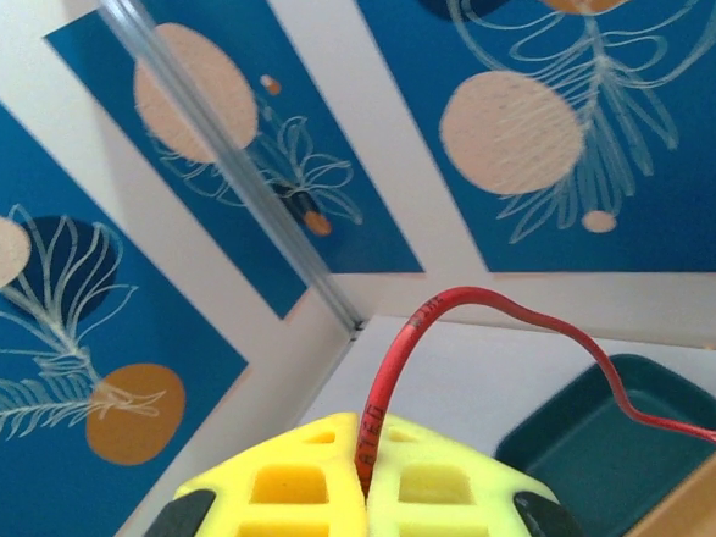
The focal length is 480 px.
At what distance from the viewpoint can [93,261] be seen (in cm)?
73.2

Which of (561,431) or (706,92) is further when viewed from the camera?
(561,431)

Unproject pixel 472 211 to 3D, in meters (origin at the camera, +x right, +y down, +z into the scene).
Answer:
(0.166, -0.082, 0.695)

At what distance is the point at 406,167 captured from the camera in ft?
2.304

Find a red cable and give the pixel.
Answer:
(378, 388)

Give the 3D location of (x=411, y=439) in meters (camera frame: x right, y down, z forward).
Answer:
(0.009, 0.028, 0.078)

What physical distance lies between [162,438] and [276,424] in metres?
0.235

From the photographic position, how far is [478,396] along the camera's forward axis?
2.497 feet

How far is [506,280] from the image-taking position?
0.759m

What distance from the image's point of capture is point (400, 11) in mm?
539

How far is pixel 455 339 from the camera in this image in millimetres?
877

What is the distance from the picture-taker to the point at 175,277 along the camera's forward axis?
0.822 meters

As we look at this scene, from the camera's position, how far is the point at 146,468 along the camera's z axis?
0.783 m

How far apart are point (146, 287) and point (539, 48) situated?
66.5 cm

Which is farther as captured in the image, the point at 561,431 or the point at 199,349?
the point at 199,349

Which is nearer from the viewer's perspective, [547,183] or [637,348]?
[547,183]

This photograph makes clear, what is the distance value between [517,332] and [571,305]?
11.7 centimetres

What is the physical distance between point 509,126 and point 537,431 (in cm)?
38.7
